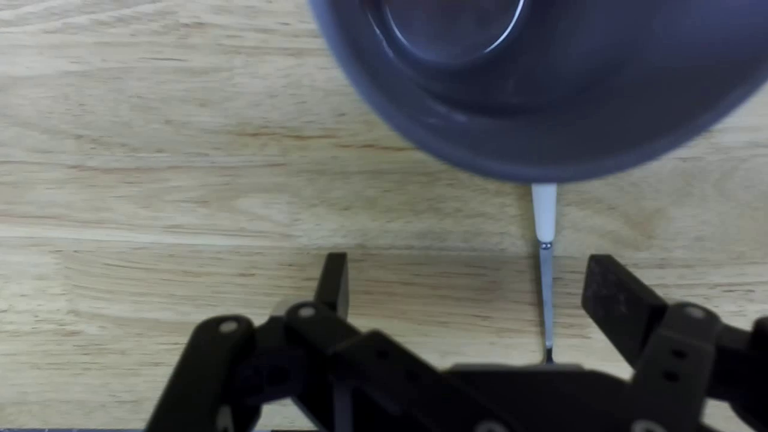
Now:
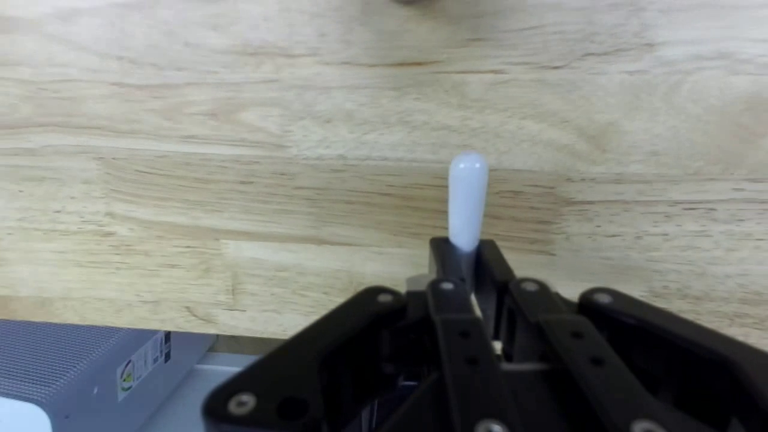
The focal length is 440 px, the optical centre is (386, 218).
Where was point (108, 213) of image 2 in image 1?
[71, 311]
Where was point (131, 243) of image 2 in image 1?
[102, 342]
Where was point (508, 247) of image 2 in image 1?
[543, 332]
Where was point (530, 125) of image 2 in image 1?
[574, 212]
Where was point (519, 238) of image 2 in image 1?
[554, 323]
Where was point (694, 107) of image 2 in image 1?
[745, 193]
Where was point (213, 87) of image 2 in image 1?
[204, 171]
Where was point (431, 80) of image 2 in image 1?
hidden
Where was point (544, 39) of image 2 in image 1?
hidden
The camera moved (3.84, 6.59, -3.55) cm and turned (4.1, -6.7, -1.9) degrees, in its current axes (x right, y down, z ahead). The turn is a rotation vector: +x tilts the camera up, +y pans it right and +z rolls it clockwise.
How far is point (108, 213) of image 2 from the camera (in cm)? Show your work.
In image 1: (71, 311)
Lens distortion: small
Corrected for the turn = (71, 311) rotated by (-4.1, 6.7, 1.9) degrees = (136, 327)
Disparity in y = 327 - 213 = 114 px
Pixels from centre = 327 - 218 = 109 px
Depth = (focal length × move down - pixels from centre × move ahead) / disparity = (440 × 6.59 - 109 × (-3.55)) / 114 = (2899.6 - (-386.95)) / 114 = 3286.55 / 114 = 28.8 cm
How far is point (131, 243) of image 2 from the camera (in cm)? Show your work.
In image 1: (102, 342)
Lens distortion: small
Corrected for the turn = (102, 342) rotated by (-4.1, 6.7, 1.9) degrees = (161, 359)
Disparity in y = 359 - 243 = 116 px
Pixels from centre = 359 - 218 = 141 px
Depth = (focal length × move down - pixels from centre × move ahead) / disparity = (440 × 6.59 - 141 × (-3.55)) / 116 = (2899.6 - (-500.55)) / 116 = 3400.15 / 116 = 29.3 cm
